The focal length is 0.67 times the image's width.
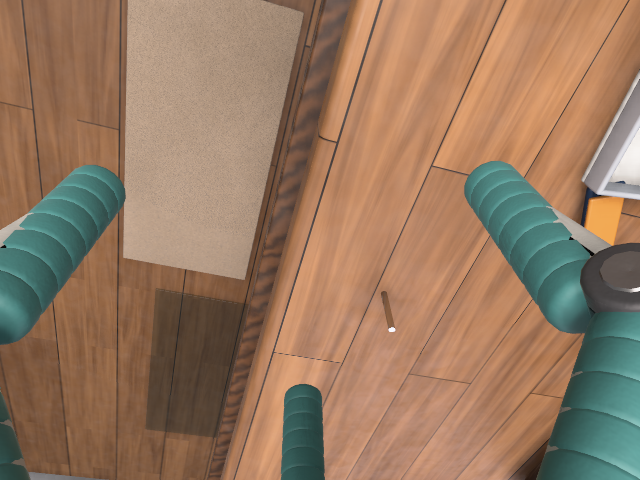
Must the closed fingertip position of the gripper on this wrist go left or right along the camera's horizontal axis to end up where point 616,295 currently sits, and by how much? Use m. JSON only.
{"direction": "right", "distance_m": 0.051}

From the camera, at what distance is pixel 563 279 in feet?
0.241

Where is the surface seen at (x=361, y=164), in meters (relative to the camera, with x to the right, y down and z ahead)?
(0.055, -0.099, 0.573)

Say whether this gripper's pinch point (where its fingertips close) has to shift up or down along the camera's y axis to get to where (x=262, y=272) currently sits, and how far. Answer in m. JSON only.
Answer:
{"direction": "down", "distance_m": 0.048}

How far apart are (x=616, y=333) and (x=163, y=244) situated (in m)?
1.582

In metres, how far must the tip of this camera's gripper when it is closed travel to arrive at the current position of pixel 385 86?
0.439

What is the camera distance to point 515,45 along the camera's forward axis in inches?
19.45

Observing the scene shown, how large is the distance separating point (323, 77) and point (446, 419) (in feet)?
2.384

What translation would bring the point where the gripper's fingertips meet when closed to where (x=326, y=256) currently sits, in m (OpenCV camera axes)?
(0.016, 0.016, 0.528)

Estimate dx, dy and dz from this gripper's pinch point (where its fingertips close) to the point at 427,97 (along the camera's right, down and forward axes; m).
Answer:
(0.136, -0.181, 0.395)

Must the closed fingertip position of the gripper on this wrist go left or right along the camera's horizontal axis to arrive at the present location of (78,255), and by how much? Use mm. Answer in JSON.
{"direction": "left", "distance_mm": 43}

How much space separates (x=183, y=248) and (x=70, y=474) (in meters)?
1.781

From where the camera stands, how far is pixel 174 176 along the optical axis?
1.381 meters

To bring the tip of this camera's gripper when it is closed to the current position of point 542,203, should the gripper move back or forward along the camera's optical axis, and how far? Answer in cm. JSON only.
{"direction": "back", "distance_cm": 3.9}

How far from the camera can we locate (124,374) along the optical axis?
194.1cm

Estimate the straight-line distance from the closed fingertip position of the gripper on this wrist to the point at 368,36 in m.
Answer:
0.430

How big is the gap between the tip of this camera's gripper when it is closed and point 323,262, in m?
0.535

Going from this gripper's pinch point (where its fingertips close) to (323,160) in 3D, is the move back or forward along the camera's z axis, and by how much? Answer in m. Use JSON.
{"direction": "forward", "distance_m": 0.439}

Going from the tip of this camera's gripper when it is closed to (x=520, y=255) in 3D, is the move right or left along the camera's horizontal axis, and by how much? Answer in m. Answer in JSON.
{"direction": "right", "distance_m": 0.045}

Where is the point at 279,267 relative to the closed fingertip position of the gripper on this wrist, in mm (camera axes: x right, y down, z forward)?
(-61, 36, 586)
